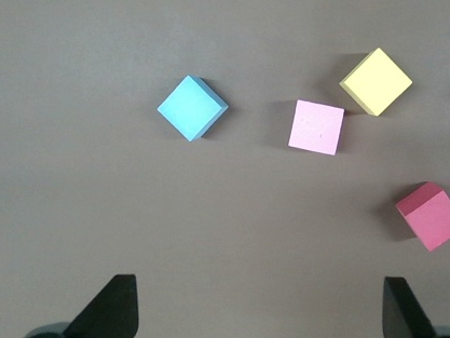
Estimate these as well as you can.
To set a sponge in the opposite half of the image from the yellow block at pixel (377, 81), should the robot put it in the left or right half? left
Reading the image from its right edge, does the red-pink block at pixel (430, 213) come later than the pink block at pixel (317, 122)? no
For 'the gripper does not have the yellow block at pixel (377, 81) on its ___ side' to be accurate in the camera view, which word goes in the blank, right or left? left
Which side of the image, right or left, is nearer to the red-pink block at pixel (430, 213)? right
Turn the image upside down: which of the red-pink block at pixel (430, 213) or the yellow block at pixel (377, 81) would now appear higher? the red-pink block
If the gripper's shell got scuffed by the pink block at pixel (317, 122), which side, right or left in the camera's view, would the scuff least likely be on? left
